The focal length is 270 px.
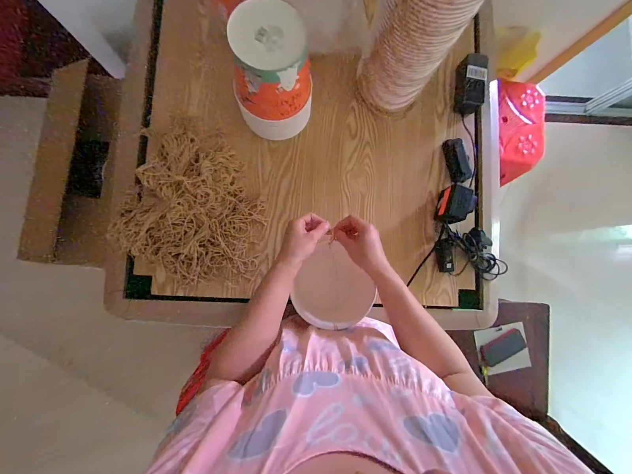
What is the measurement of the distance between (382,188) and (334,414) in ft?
1.700

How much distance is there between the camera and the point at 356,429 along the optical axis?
264 millimetres

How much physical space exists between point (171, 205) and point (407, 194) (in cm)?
54.2

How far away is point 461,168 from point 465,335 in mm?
657

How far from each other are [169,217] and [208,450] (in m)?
0.442

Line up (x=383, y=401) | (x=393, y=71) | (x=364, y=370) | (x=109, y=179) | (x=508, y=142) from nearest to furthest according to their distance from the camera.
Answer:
(x=383, y=401), (x=364, y=370), (x=393, y=71), (x=109, y=179), (x=508, y=142)

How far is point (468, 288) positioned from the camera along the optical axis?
661 mm

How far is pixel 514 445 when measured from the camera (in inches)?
9.52

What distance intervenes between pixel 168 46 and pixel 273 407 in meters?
0.783

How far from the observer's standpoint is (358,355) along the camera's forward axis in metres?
0.375

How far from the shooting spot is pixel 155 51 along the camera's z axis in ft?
2.110

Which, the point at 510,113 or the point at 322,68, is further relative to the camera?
the point at 510,113

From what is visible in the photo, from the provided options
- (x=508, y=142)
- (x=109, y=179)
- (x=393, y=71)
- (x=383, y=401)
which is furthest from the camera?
(x=508, y=142)

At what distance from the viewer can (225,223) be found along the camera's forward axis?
602 mm

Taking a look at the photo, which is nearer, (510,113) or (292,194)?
(292,194)

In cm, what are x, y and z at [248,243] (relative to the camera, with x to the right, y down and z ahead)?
(-15.5, 1.5, 62.3)

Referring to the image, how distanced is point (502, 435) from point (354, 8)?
0.860 m

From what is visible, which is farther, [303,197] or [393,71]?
[303,197]

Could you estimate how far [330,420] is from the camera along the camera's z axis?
0.274m

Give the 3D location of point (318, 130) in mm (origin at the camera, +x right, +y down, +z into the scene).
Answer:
(6, -265, 675)

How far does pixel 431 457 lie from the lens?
0.772ft

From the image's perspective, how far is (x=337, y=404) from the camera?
0.292 m

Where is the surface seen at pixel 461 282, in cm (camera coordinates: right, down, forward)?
(35.4, 11.0, 66.0)
